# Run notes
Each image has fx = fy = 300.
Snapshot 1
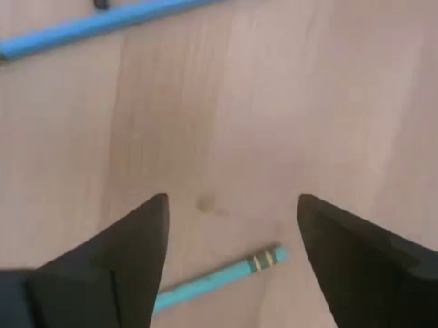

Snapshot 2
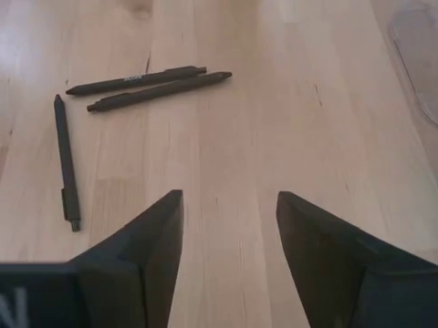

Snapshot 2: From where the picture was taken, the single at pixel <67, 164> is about 10.3 inches away.
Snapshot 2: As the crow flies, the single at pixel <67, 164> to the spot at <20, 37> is 7.8 inches.
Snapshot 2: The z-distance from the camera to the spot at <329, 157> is 10.2 inches.
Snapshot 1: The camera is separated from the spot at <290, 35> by 5.4 inches.
